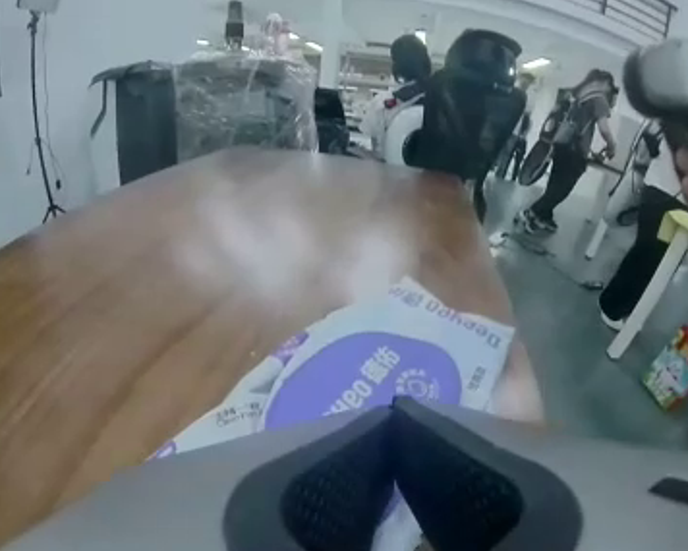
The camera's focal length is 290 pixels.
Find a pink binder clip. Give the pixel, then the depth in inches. no pink binder clip in view
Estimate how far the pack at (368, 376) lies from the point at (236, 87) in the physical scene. 48.9 inches
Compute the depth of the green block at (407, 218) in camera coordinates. not in view
